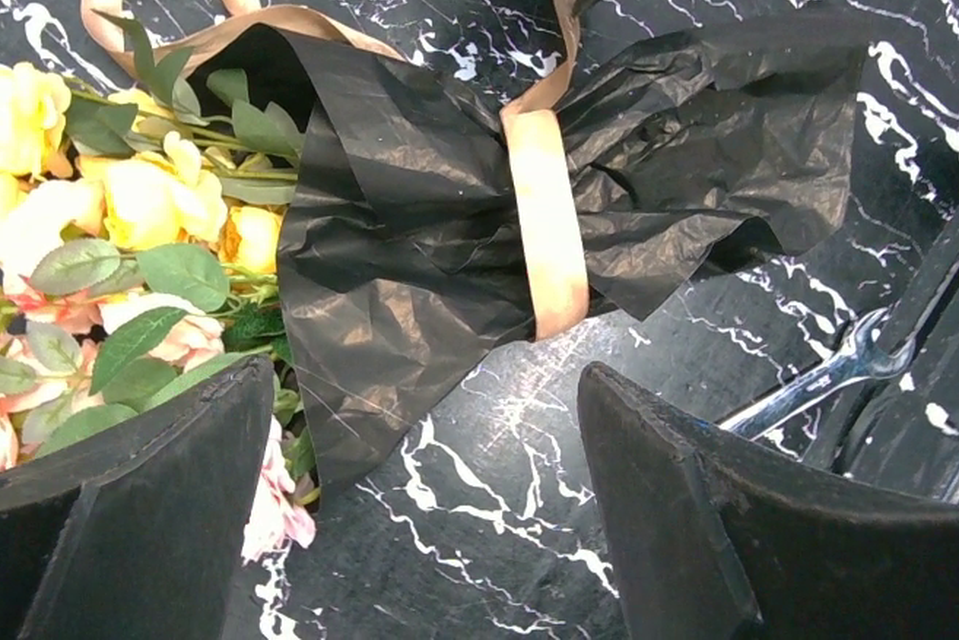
Suppose the tan ribbon @ (527, 117) and the wrench @ (859, 363) switched positions. On which side of the wrench @ (859, 363) would the tan ribbon @ (527, 117) then be, left or right?

Right

Slicing the image top to bottom at a point between the tan ribbon @ (527, 117) and the wrench @ (859, 363), would the wrench @ (859, 363) be in the left or right half?

Right

Ranking the objects by how close they appear to the image's bottom edge, closest first, does the tan ribbon @ (527, 117) rank above the wrench @ (859, 363)?

No

